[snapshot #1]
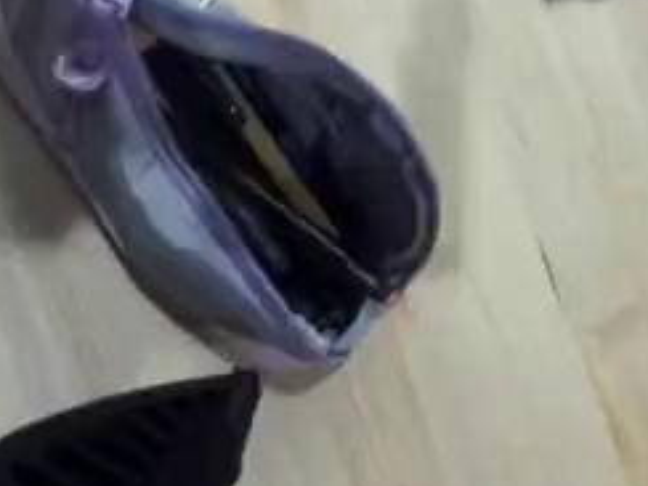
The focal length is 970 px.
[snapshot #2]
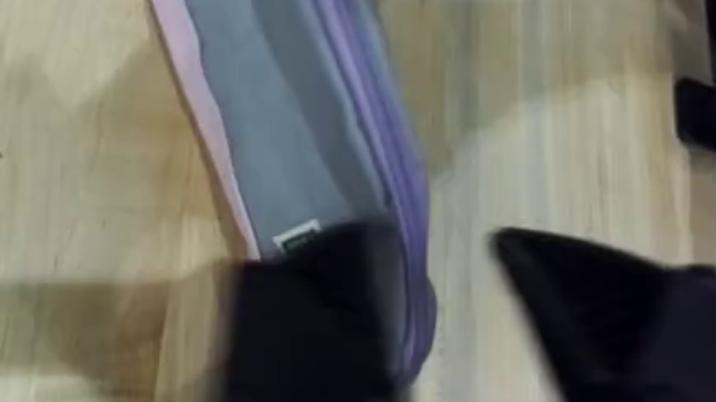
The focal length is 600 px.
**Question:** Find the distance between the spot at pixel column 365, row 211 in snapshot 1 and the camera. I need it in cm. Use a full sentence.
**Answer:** Along the camera's viewing axis, the spot at pixel column 365, row 211 in snapshot 1 is 42.1 cm out.

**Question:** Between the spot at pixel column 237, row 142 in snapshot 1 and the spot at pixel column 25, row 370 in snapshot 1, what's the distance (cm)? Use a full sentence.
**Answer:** Measured in 3D, the distance from the spot at pixel column 237, row 142 in snapshot 1 to the spot at pixel column 25, row 370 in snapshot 1 is 12.9 cm.

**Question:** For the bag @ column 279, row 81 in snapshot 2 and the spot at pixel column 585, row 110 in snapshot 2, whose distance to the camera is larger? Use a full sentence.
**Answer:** As for the bag @ column 279, row 81 in snapshot 2 and the spot at pixel column 585, row 110 in snapshot 2, the farther away is the spot at pixel column 585, row 110 in snapshot 2.

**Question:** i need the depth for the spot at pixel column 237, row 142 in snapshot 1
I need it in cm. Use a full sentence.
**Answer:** The image puts the spot at pixel column 237, row 142 in snapshot 1 at a depth of 43.3 cm.

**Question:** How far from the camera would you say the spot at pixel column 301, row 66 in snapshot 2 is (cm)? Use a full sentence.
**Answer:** From where the picture was taken, the spot at pixel column 301, row 66 in snapshot 2 is about 22.6 cm away.

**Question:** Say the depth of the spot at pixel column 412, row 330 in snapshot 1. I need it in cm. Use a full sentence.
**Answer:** The spot at pixel column 412, row 330 in snapshot 1 lies at roughly 46.1 cm from the camera.

